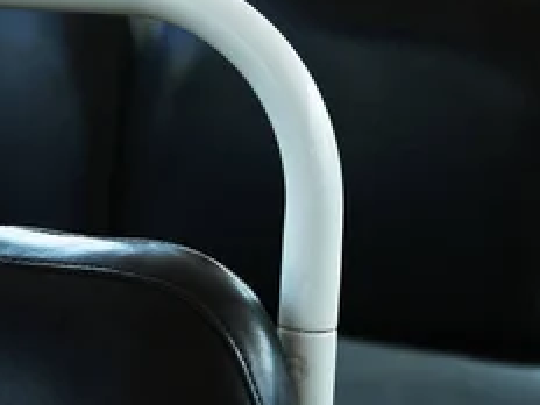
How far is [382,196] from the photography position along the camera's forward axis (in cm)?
166

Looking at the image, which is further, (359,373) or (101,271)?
(359,373)

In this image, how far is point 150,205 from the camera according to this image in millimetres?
1726

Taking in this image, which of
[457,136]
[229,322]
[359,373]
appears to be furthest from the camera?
[359,373]

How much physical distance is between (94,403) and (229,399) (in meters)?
0.06

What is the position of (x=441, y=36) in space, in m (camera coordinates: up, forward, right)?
(0.16, 1.65, 0.16)

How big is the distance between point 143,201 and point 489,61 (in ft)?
1.22

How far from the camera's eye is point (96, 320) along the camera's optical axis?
800 mm

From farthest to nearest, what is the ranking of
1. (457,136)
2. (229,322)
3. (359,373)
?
(359,373) > (457,136) > (229,322)

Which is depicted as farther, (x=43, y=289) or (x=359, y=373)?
(x=359, y=373)

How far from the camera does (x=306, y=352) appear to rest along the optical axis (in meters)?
0.91

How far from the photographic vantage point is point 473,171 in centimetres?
164

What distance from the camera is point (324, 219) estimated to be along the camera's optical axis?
0.89 metres

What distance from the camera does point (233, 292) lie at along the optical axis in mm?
829

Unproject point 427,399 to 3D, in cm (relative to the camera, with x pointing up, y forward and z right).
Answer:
(-23, 209, 19)

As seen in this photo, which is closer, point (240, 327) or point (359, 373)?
point (240, 327)

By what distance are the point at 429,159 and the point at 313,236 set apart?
77 centimetres

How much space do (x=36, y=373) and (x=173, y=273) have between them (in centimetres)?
8

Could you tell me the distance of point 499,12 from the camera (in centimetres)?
164

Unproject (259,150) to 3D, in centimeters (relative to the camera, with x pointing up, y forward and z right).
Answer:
(5, 168, -1)

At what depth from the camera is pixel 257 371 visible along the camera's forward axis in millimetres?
809

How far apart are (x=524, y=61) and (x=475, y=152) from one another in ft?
0.32

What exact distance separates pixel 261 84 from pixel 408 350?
0.90 meters
